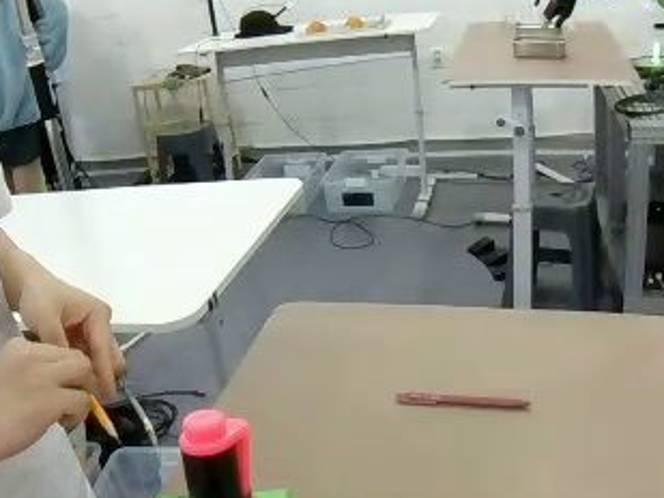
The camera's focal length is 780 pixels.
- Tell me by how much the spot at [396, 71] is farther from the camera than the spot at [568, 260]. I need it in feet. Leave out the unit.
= 4.5
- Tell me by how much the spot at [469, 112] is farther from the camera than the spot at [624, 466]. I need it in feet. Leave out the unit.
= 12.0
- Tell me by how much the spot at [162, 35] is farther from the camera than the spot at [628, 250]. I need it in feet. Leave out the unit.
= 6.2
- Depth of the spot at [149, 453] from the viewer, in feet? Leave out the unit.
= 6.5
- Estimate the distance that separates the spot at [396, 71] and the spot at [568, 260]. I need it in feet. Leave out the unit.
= 5.9
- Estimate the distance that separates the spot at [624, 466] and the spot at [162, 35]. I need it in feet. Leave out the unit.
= 13.9
